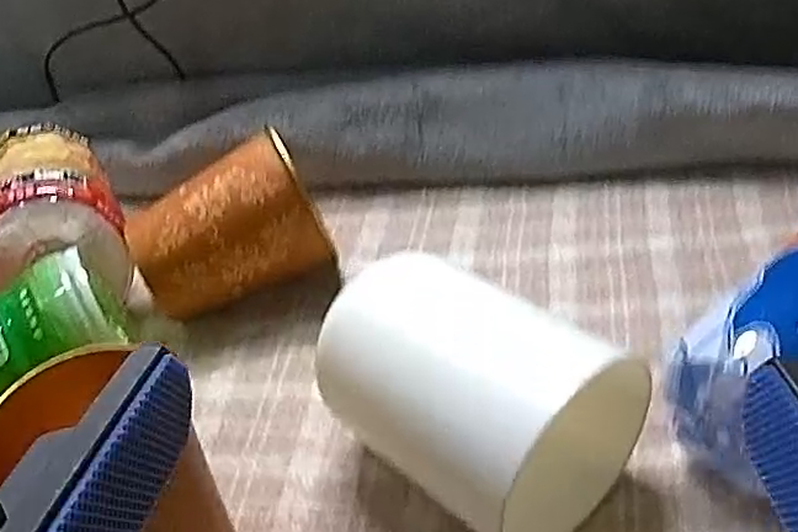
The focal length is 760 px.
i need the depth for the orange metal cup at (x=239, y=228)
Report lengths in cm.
31.7 centimeters

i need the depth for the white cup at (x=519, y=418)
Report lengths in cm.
19.3 centimeters

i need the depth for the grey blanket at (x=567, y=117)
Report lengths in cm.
38.1 centimeters

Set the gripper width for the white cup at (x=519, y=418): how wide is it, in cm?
6.5 centimeters

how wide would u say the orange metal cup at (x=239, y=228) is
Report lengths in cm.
5.8 centimeters

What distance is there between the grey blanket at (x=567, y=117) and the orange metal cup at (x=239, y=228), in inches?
6.7 inches

